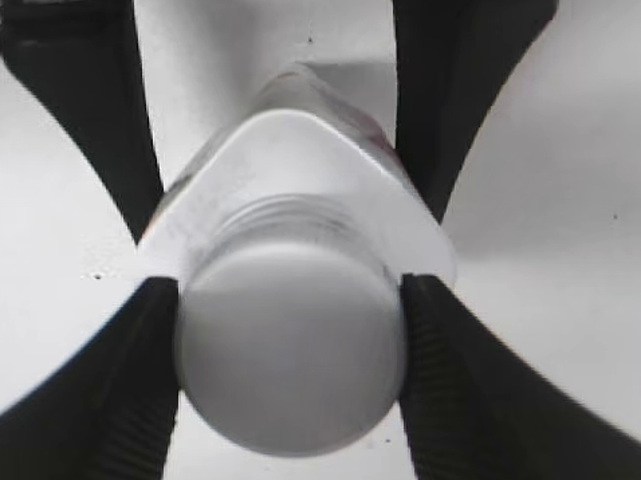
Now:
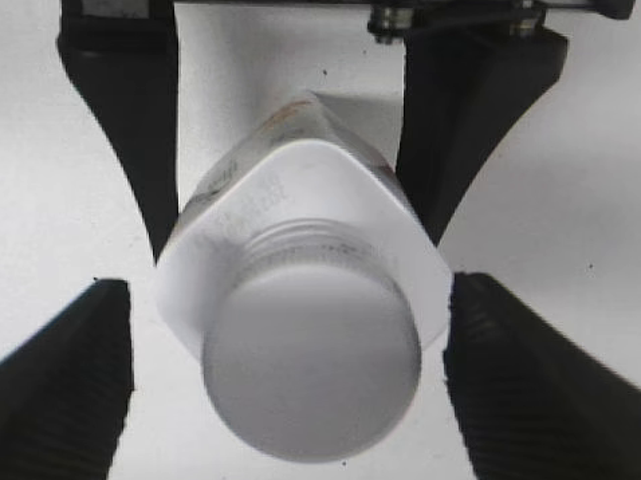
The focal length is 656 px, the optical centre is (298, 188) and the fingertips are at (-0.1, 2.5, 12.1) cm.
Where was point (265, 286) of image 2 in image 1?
[229, 272]
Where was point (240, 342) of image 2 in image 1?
[209, 334]
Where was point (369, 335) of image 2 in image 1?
[347, 317]
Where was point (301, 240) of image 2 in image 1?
[268, 219]
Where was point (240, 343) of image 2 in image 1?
[209, 335]
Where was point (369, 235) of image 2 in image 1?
[348, 207]
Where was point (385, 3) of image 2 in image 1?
out of view
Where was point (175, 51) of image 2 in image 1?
[130, 32]
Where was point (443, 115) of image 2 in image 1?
[435, 72]
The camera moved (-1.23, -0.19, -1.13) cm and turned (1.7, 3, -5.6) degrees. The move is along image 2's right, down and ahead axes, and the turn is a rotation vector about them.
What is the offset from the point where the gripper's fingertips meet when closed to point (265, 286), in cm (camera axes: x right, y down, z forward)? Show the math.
Same point in image 1: (229, 272)
Lens distortion: small
Corrected for the turn = (229, 272) rotated by (-1.7, -3, 5.6) degrees = (185, 284)
Parallax in x = 185 - 265 = -80 px
Pixels from centre = 185 - 298 = -113 px
Depth = (focal length · move right - pixels from centre · move ahead) / parallax = (656 · (-1.23) - (-113) · (-1.13)) / (-80) = (-806.88 - 127.69) / (-80) = -934.57 / (-80) = 11.7 cm
Right of the camera = (x - centre x) · depth / focal length = (265 - 298) · 11.7 / 656 = -0.6 cm
Down from the camera = (y - centre y) · depth / focal length = (286 - 188) · 11.7 / 656 = 1.7 cm
Offset = (right, down, depth) - fingertips = (-0.6, 1.7, 11.7) - (-0.1, 2.5, 12.1) = (-0.5, -0.8, -0.4) cm
Between the fingers? yes
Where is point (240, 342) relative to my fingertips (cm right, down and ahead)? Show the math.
Same point in image 1: (209, 334)
Lens distortion: small
Corrected for the turn = (209, 334) rotated by (-1.7, -3, 5.6) degrees = (158, 345)
Parallax in x = 158 - 240 = -82 px
Pixels from centre = 158 - 298 = -140 px
Depth = (focal length · move right - pixels from centre · move ahead) / parallax = (656 · (-1.23) - (-140) · (-1.13)) / (-82) = (-806.88 - 158.2) / (-82) = -965.08 / (-82) = 11.8 cm
Right of the camera = (x - centre x) · depth / focal length = (240 - 298) · 11.8 / 656 = -1.0 cm
Down from the camera = (y - centre y) · depth / focal length = (342 - 188) · 11.8 / 656 = 2.8 cm
Offset = (right, down, depth) - fingertips = (-1.0, 2.8, 11.8) - (-0.1, 2.5, 12.1) = (-0.9, 0.3, -0.3) cm
Between the fingers? yes
